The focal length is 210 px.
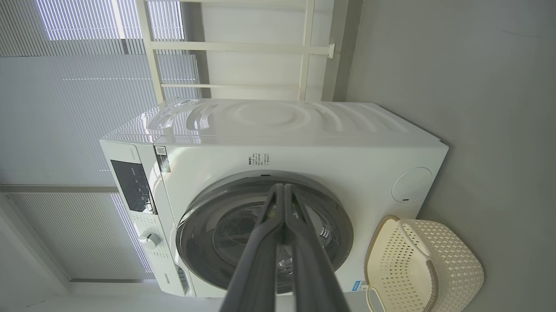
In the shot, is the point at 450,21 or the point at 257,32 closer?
the point at 450,21

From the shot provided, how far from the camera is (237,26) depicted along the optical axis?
1.053 meters

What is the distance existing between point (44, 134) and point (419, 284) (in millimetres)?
2069

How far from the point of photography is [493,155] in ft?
1.296

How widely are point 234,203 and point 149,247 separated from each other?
0.296 metres

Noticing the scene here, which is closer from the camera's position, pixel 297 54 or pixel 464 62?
pixel 464 62

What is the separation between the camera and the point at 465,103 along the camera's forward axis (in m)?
0.457

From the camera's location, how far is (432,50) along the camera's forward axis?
555mm

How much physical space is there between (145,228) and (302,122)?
495 millimetres

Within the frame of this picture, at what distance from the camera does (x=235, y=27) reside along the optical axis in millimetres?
1054

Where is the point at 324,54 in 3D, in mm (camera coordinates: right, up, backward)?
(232, 493, -1053)

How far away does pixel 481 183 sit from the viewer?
42.2 centimetres

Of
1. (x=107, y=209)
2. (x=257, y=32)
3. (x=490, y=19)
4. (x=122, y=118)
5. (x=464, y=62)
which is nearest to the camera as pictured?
(x=490, y=19)

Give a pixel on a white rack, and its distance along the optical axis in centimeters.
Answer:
[243, 48], 99.4 centimeters

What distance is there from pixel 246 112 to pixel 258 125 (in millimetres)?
95

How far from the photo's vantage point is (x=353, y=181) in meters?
0.499

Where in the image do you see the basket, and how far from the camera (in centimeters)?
[456,268], 38.0 centimeters

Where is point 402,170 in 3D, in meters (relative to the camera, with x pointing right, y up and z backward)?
(0.289, -0.038, -0.490)

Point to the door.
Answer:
(338,216)

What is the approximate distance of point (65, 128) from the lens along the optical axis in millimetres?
1281
